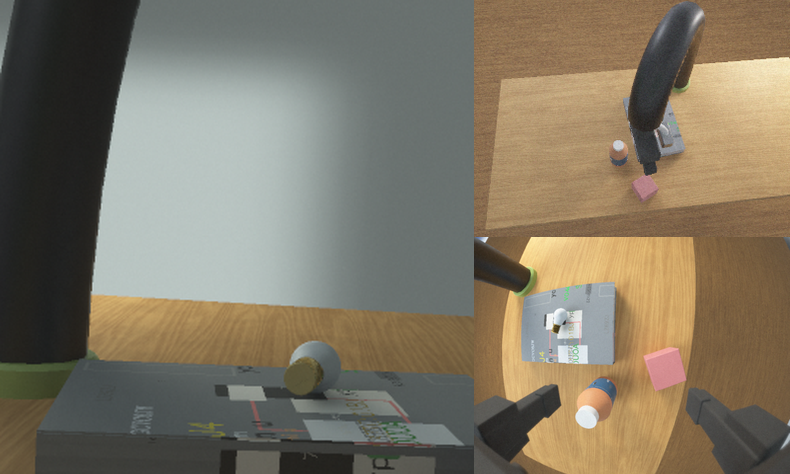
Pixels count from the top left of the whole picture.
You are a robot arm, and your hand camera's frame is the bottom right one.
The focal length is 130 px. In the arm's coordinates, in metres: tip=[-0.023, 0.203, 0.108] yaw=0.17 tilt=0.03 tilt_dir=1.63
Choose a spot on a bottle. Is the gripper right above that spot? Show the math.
Bottle: at (596, 402)
Where the gripper would land: (629, 363)
Gap right in the image ≈ -0.042 m
Gap up in the image ≈ -0.039 m
Image right, in the arm's axes = (cos(yaw), sin(yaw)) = (cos(0.17), sin(0.17)) = (0.986, 0.169)
Image up, in the arm's axes = (-sin(yaw), cos(yaw)) = (-0.169, 0.986)
Move = gap right × image right + gap up × image up = -0.042 × (0.986, 0.169) + (-0.039) × (-0.169, 0.986) = (-0.035, -0.046) m
Goal = tip + move = (-0.023, 0.203) + (-0.035, -0.046) = (-0.058, 0.157) m
Distance to move = √((-0.035)² + (-0.046)²) = 0.058 m
Lined up (within 0.02 m)? 0.058 ≥ 0.02, so no
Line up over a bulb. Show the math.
Bulb: at (559, 320)
Where the gripper would land: (629, 363)
Gap right in the image ≈ -0.126 m
Gap up in the image ≈ 0.086 m
Image right, in the arm's axes = (cos(yaw), sin(yaw)) = (cos(0.17), sin(0.17)) = (0.986, 0.169)
Image up, in the arm's axes = (-sin(yaw), cos(yaw)) = (-0.169, 0.986)
Move = gap right × image right + gap up × image up = -0.126 × (0.986, 0.169) + 0.086 × (-0.169, 0.986) = (-0.139, 0.064) m
Goal = tip + move = (-0.023, 0.203) + (-0.139, 0.064) = (-0.162, 0.267) m
Distance to move = √((-0.139)² + 0.064²) = 0.153 m
Lined up already (within 0.02 m)? 0.153 ≥ 0.02, so no
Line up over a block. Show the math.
Block: at (665, 368)
Where the gripper would land: (629, 363)
Gap right in the image ≈ 0.061 m
Gap up in the image ≈ 0.003 m
Image right, in the arm's axes = (cos(yaw), sin(yaw)) = (cos(0.17), sin(0.17)) = (0.986, 0.169)
Image up, in the arm's axes = (-sin(yaw), cos(yaw)) = (-0.169, 0.986)
Move = gap right × image right + gap up × image up = 0.061 × (0.986, 0.169) + 0.003 × (-0.169, 0.986) = (0.060, 0.013) m
Goal = tip + move = (-0.023, 0.203) + (0.060, 0.013) = (0.037, 0.216) m
Distance to move = √(0.060² + 0.013²) = 0.061 m
Lined up already (within 0.02 m)? 0.061 ≥ 0.02, so no
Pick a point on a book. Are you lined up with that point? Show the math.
Book: at (577, 328)
Where the gripper would land: (629, 363)
Gap right in the image ≈ -0.097 m
Gap up in the image ≈ 0.069 m
Image right, in the arm's axes = (cos(yaw), sin(yaw)) = (cos(0.17), sin(0.17)) = (0.986, 0.169)
Image up, in the arm's axes = (-sin(yaw), cos(yaw)) = (-0.169, 0.986)
Move = gap right × image right + gap up × image up = -0.097 × (0.986, 0.169) + 0.069 × (-0.169, 0.986) = (-0.107, 0.052) m
Goal = tip + move = (-0.023, 0.203) + (-0.107, 0.052) = (-0.130, 0.255) m
Distance to move = √((-0.107)² + 0.052²) = 0.119 m
Lined up (within 0.02 m)? 0.119 ≥ 0.02, so no
